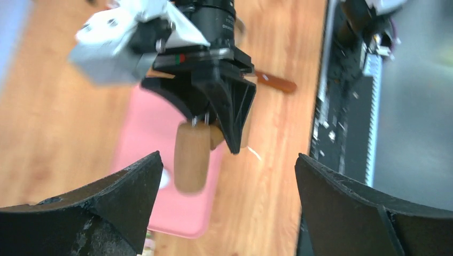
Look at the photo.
[request] How far are the pincers' tips from the wooden roller located at (192, 146)?
Options: 2 centimeters | 9 centimeters | 5 centimeters
[reply] 5 centimeters
